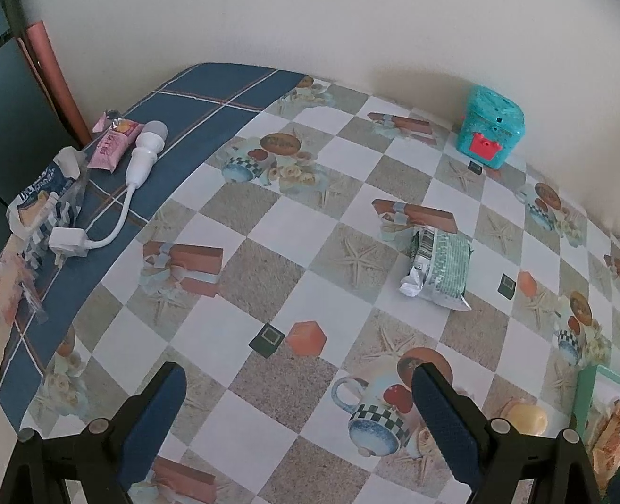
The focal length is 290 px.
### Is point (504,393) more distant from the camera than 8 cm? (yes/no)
Yes

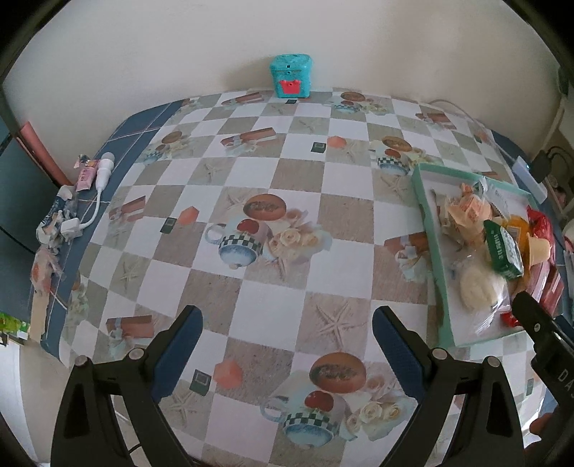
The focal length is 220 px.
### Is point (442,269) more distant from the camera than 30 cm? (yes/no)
No

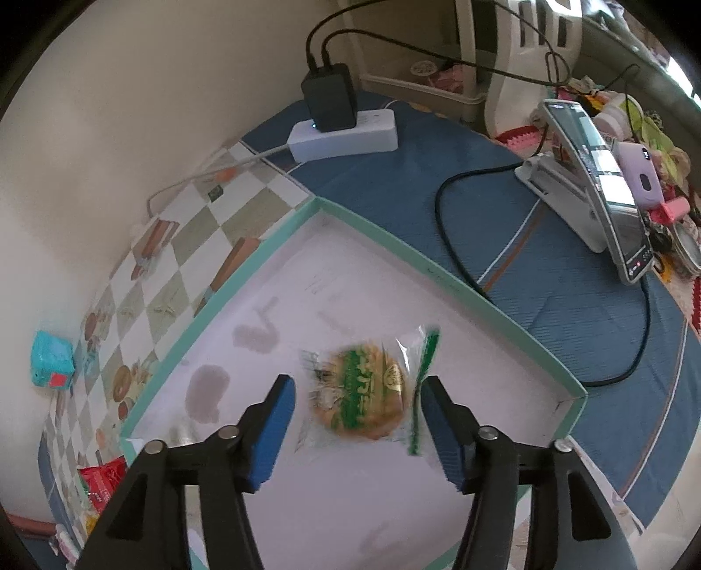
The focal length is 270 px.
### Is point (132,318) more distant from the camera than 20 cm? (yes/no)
Yes

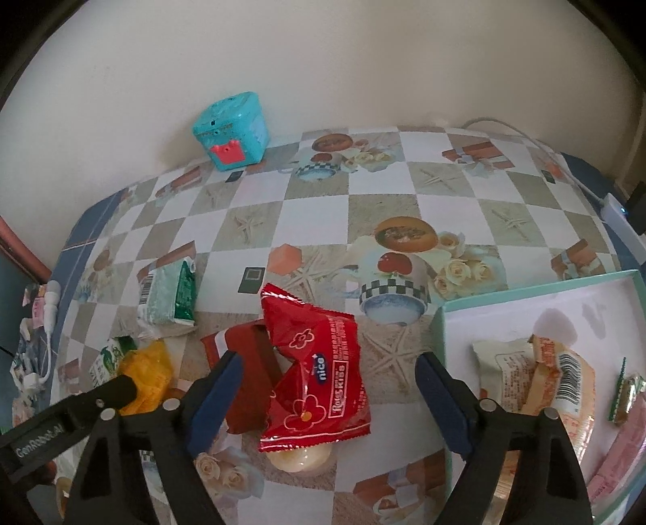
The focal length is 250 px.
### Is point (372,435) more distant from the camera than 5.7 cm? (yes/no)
Yes

